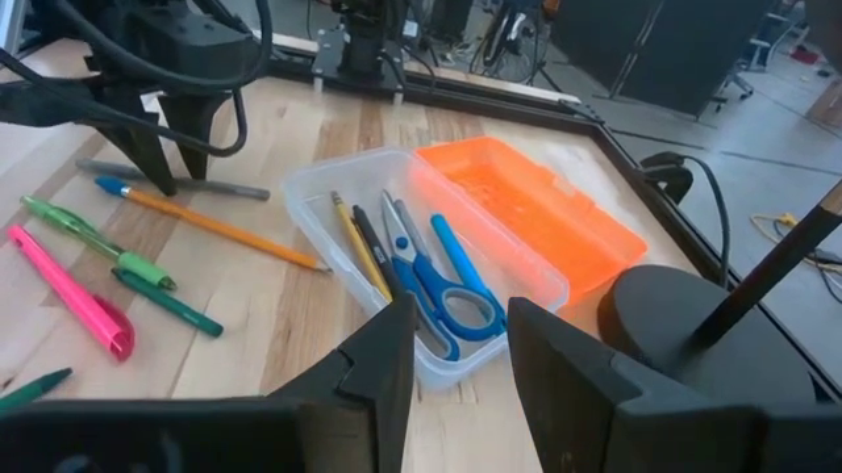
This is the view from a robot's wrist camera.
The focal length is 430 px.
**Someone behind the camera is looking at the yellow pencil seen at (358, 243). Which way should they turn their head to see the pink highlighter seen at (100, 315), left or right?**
Left

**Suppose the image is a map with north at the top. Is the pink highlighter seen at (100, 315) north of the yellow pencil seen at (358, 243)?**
No

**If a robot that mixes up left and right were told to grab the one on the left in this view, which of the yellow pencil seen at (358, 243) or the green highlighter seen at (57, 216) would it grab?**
The yellow pencil

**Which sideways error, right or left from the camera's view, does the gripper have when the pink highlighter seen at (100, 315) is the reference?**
Right

